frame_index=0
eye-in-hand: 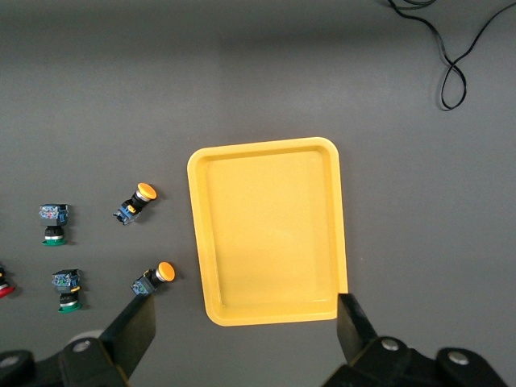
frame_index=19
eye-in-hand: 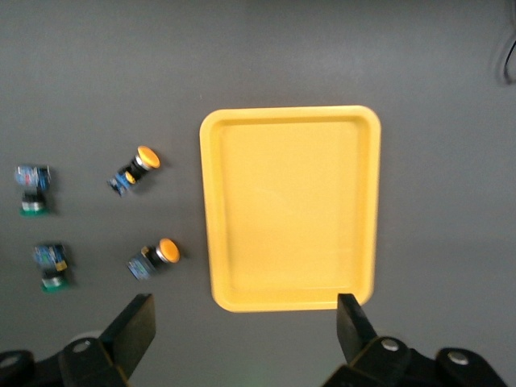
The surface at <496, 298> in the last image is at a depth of 55.4 cm.
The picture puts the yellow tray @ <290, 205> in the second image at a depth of 51.3 cm.
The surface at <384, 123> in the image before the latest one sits 54.9 cm from the camera.
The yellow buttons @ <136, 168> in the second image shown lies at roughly 47.5 cm from the camera.
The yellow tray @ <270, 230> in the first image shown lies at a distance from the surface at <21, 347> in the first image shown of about 58.7 cm.
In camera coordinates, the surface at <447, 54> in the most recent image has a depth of 45.6 cm.
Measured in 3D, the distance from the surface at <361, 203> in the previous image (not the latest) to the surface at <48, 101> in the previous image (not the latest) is 61.5 cm.
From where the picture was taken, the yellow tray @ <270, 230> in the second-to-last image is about 58.5 cm away.
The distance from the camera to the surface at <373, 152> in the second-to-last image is 55.7 cm.
